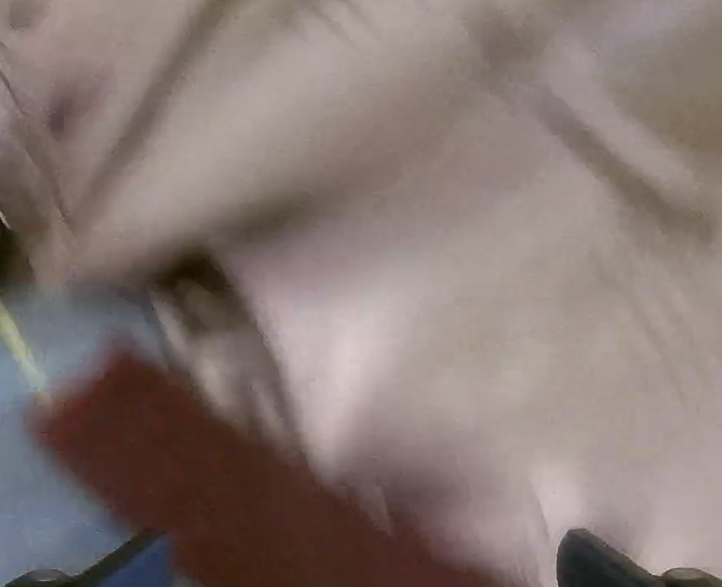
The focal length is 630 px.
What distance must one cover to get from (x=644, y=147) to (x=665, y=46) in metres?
0.08

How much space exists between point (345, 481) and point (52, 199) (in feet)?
1.32

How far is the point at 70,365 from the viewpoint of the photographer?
0.32 meters

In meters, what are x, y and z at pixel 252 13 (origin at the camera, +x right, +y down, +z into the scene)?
(-0.088, -0.234, 0.478)

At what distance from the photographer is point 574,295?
40.0 cm

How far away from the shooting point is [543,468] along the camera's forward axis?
0.47 m

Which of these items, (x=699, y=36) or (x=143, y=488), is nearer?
(x=143, y=488)

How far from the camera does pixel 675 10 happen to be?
384 millimetres

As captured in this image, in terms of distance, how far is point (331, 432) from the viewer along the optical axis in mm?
410

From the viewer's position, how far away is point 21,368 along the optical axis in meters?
0.29

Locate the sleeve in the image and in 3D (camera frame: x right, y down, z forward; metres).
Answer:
(486, 387), at (0.081, 0.060, 0.398)

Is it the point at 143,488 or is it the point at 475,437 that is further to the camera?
the point at 475,437

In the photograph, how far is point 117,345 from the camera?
14.29 inches

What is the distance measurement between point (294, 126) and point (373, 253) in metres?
0.11

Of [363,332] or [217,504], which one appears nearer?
[217,504]

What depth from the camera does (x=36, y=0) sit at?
56.0 centimetres

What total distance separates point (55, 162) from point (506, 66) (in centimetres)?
43.2

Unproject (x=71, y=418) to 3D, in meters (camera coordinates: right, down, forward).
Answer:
(-0.146, 0.059, 0.286)
